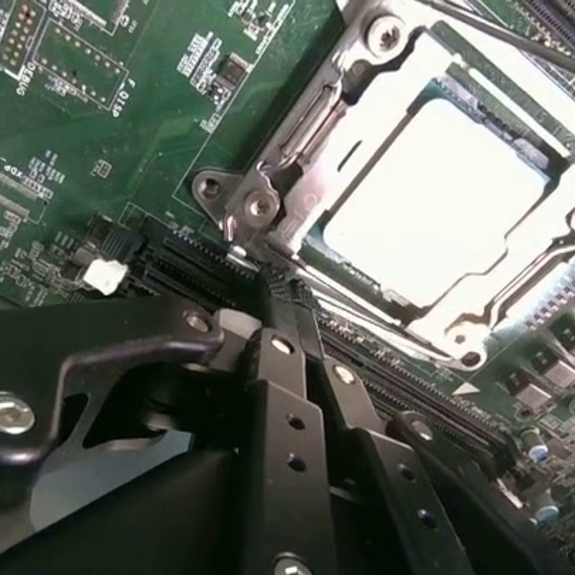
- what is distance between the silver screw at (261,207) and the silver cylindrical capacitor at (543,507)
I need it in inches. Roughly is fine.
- 6 inches
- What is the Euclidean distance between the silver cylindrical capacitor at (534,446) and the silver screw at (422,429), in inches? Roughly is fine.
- 3 inches
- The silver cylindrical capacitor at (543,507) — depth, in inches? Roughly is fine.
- 8 inches
